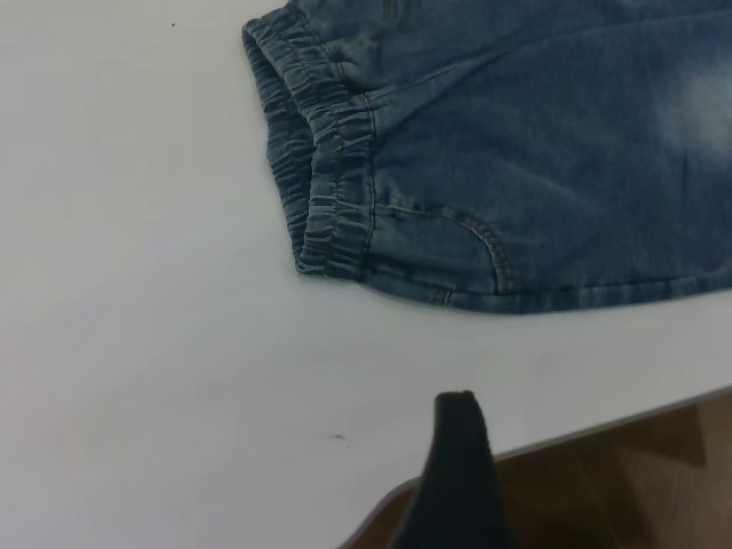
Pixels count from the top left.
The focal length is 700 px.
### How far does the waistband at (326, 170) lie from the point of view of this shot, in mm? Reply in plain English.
From where the picture was taken, the waistband at (326, 170) is about 484 mm away.

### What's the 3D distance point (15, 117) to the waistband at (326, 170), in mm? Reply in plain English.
Going straight from point (15, 117) to the waistband at (326, 170) covers 266 mm.

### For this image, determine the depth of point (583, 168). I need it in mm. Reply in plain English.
Point (583, 168) is at a depth of 466 mm.

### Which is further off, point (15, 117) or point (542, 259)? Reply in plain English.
Between point (15, 117) and point (542, 259), the greater distance from the camera belongs to point (15, 117).

